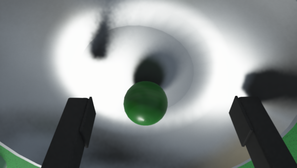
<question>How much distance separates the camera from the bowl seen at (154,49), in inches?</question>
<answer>approx. 5.1 inches</answer>
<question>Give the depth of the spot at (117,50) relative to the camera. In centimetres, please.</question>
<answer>approx. 13.0 centimetres</answer>
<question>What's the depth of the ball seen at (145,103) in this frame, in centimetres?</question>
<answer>approx. 12.6 centimetres</answer>
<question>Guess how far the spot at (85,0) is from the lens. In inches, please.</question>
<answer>approx. 4.2 inches</answer>
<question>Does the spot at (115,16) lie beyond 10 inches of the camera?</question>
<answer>no</answer>
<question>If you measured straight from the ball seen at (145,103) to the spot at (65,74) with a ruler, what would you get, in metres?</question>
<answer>approx. 0.060 metres</answer>
